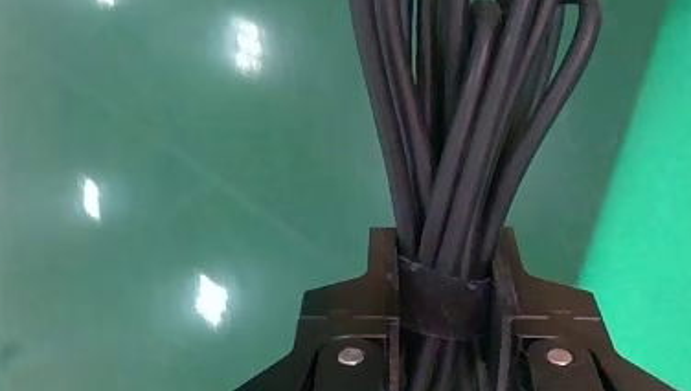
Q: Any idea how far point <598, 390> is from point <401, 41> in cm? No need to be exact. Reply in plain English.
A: Approximately 7 centimetres.
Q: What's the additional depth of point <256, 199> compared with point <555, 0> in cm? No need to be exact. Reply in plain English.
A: Just about 46 centimetres.
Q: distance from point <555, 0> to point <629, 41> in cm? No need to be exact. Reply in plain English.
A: About 25 centimetres.
